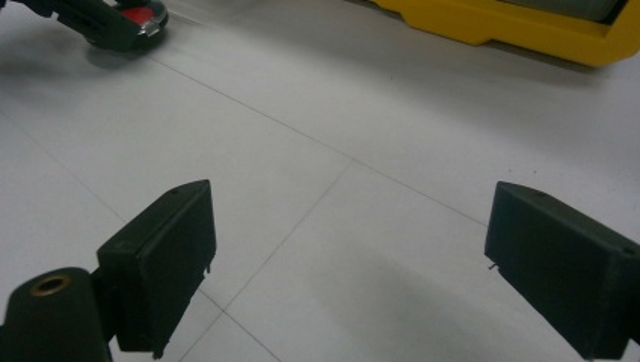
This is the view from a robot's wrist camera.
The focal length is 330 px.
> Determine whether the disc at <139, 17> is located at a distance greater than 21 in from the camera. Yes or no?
No.
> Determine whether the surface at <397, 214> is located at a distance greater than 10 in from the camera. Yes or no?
No.
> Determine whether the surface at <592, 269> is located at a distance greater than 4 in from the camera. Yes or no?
No.
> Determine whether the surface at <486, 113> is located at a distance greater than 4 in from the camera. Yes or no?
Yes.
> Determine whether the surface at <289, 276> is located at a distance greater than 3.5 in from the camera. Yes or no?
Yes.
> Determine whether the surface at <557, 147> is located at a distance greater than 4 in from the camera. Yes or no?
Yes.
